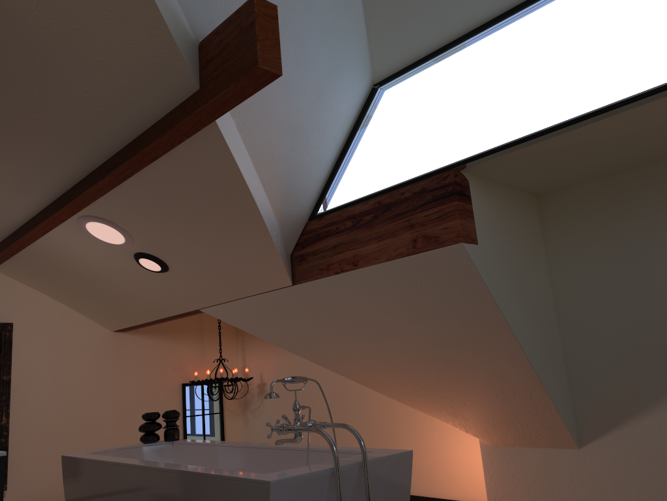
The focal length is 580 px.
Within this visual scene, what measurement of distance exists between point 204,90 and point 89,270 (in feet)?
8.06

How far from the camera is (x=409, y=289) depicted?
2.95 m

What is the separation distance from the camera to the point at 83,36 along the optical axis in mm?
2141

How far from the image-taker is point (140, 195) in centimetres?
306

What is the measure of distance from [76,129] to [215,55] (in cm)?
91

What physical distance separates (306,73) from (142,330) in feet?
11.6

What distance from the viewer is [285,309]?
363 cm

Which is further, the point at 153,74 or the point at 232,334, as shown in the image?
the point at 232,334

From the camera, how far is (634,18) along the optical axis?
2216 mm

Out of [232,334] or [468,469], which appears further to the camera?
[232,334]

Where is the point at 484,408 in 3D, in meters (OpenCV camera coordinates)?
(0.83, 0.73, 3.16)

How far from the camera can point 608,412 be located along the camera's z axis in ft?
9.39

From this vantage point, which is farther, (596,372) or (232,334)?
(232,334)

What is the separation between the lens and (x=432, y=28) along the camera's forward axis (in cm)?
277

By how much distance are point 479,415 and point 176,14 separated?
2.49m

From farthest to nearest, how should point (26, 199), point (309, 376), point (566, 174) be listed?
point (309, 376) > point (26, 199) > point (566, 174)

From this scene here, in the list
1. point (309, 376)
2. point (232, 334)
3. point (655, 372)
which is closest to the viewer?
point (655, 372)

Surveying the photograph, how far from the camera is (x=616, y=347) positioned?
2.85m

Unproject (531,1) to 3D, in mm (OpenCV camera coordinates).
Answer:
(862, -1180, 2507)

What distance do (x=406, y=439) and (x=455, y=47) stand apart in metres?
2.89

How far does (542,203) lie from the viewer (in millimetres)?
3199

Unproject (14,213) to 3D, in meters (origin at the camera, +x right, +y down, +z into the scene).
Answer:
(-2.02, -0.38, 3.65)

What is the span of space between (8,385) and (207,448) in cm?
201
